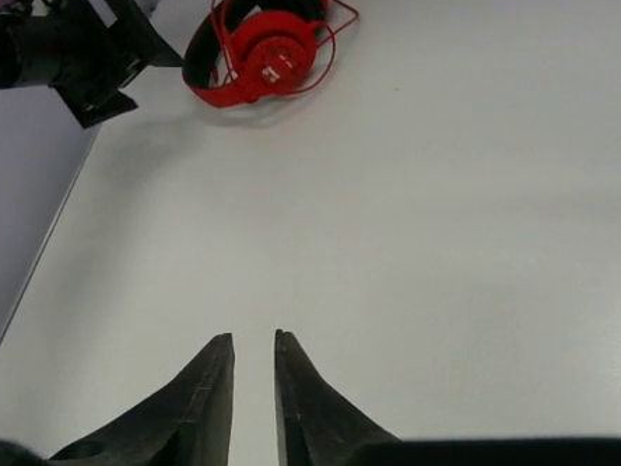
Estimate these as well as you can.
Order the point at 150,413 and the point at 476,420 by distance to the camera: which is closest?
the point at 150,413
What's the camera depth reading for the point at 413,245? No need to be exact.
44 cm
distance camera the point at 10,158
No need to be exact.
72 cm
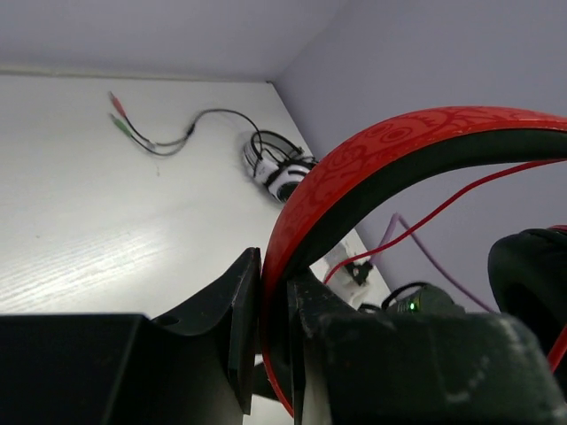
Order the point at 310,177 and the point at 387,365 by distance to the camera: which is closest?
the point at 387,365
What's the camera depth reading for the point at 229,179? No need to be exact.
69 cm
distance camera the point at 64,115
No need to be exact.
52 cm
